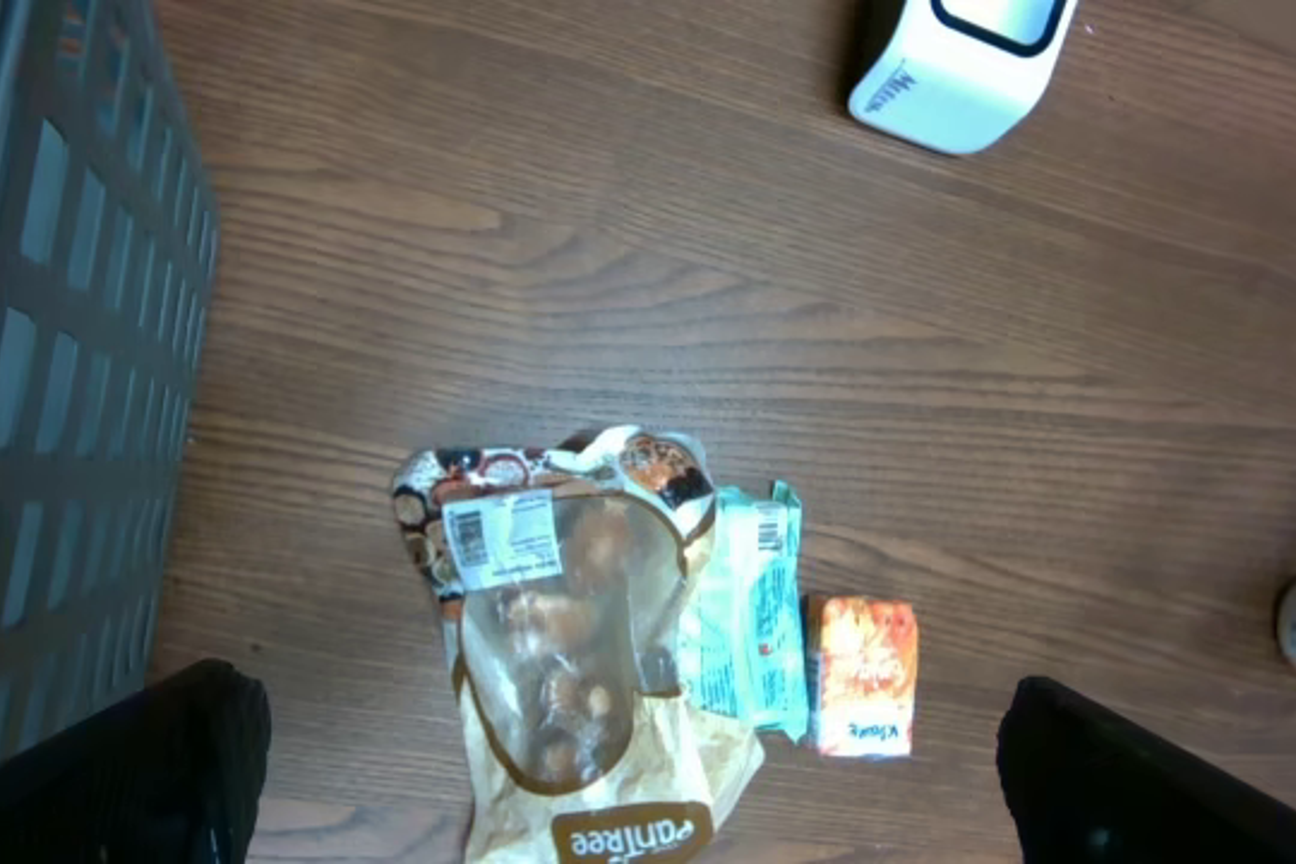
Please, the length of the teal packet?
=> I'd say 4.3 inches.
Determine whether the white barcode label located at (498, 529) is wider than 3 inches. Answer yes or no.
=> No.
